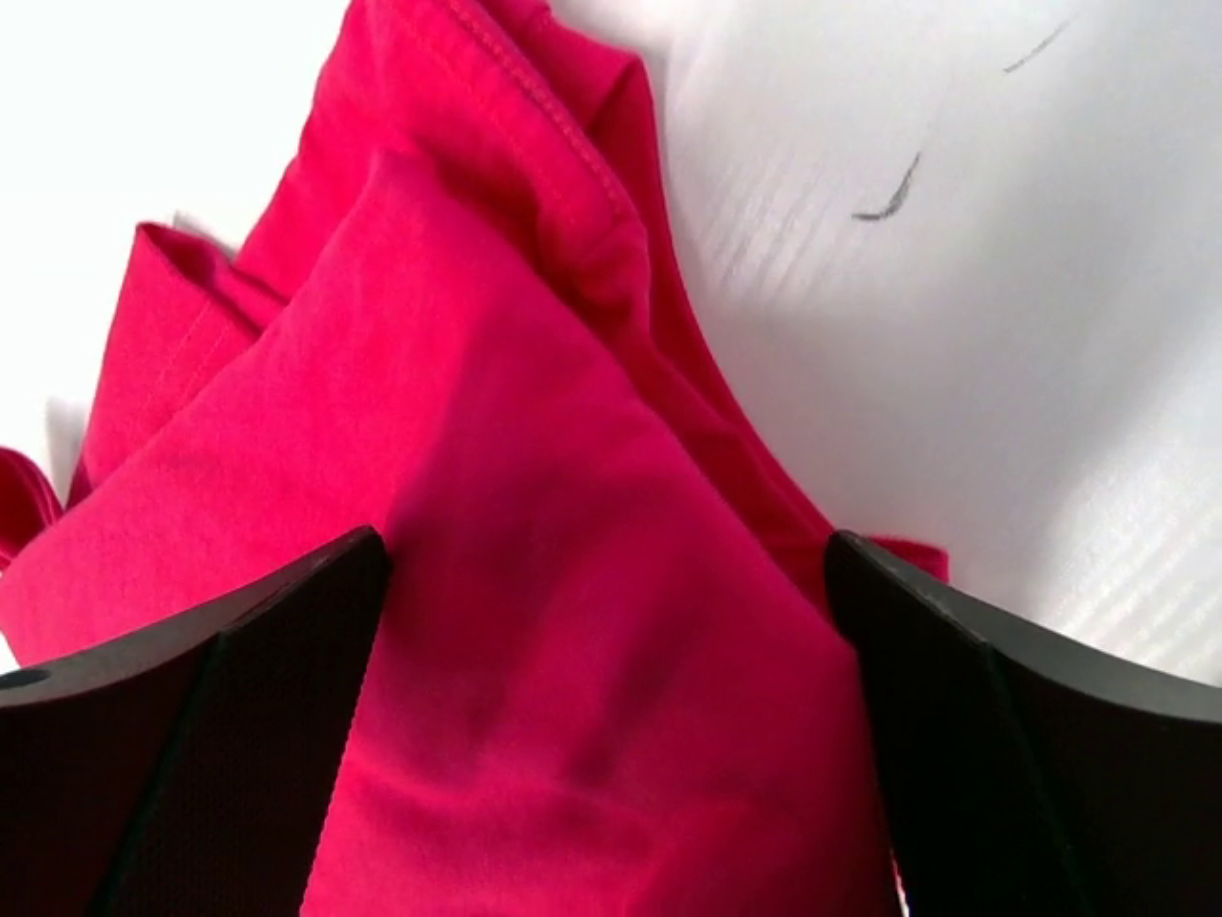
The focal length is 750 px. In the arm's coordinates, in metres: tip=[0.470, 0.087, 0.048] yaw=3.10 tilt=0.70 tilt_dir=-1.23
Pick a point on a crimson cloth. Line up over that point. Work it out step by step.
Crimson cloth: pixel (573, 631)
Spot straight below the gripper: (599, 548)
Error right in the picture ≈ 0.004 m
Error up in the picture ≈ -0.006 m
Picture right, in the arm's axes = (cos(yaw), sin(yaw)) = (cos(3.10), sin(3.10)) = (-0.999, 0.042)
Picture up, in the arm's axes = (-sin(yaw), cos(yaw)) = (-0.042, -0.999)
Move = error right * picture right + error up * picture up = 0.004 * (-0.999, 0.042) + (-0.006) * (-0.042, -0.999) = (-0.004, 0.006) m
Goal = tip + move = (0.470, 0.087) + (-0.004, 0.006) = (0.466, 0.093) m
Distance to move = sqrt((-0.004)^2 + 0.006^2) = 0.007 m
Lined up already (within 0.02 m)? 0.007 < 0.02, so yes
